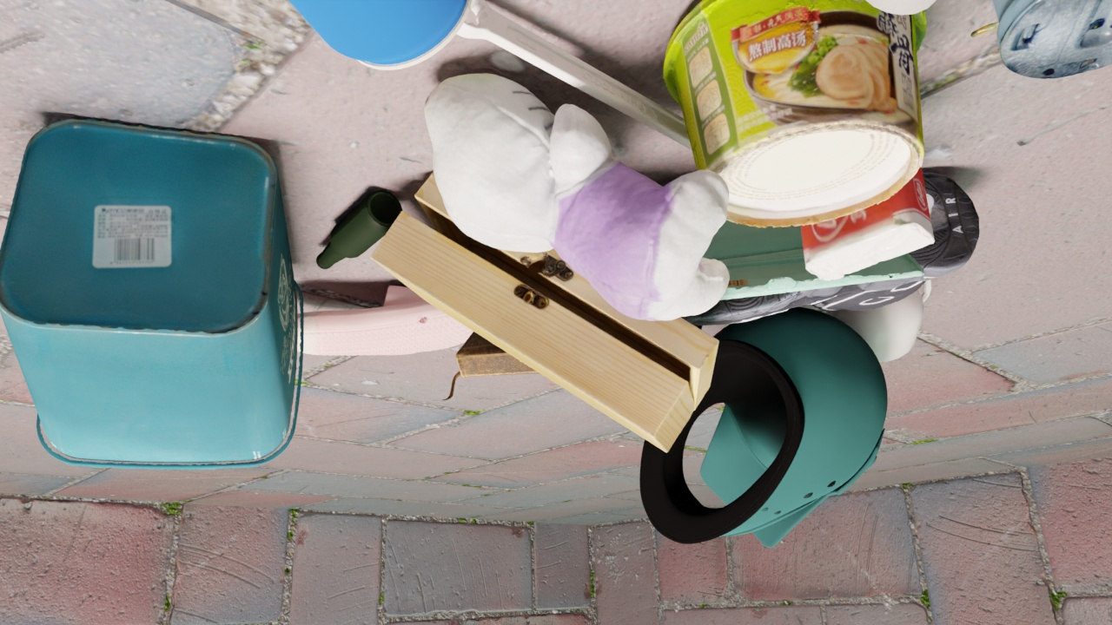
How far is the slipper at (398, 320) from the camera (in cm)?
81.3
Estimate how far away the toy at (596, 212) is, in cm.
49.3
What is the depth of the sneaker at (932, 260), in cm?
69.0
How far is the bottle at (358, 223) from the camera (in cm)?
65.8
